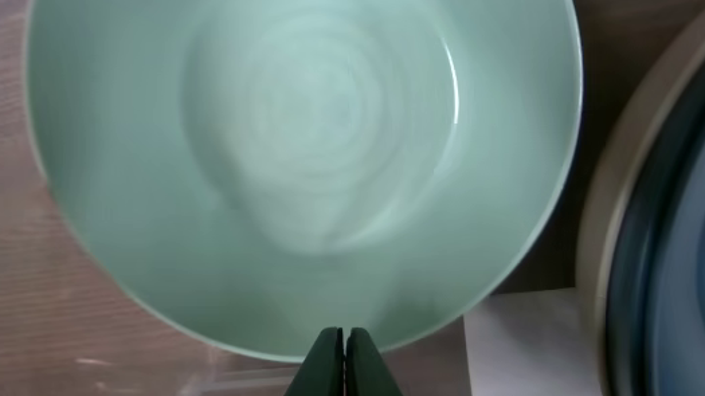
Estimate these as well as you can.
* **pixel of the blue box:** Not in this picture.
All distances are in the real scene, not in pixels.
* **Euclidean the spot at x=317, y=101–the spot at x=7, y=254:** 14.2 centimetres.
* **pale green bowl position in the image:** x=308, y=126
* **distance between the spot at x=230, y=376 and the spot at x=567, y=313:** 13.4 centimetres.
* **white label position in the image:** x=523, y=368
